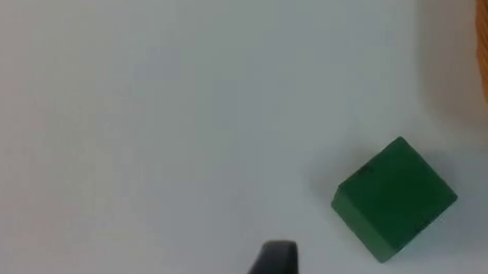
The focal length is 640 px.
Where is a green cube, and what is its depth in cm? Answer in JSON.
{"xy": [394, 196], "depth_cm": 35.6}
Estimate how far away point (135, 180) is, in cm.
39.6
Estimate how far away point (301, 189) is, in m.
0.403
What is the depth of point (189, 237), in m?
0.386
